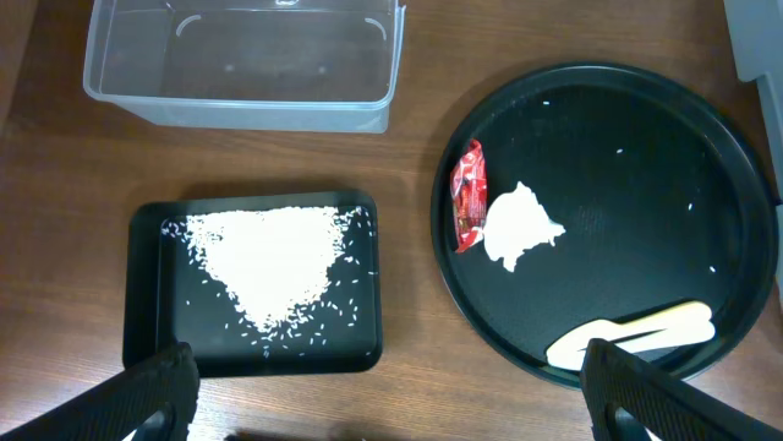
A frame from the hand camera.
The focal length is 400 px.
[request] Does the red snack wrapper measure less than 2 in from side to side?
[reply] yes
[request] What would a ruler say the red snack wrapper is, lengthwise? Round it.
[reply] 4 in
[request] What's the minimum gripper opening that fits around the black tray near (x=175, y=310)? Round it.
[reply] 10 in
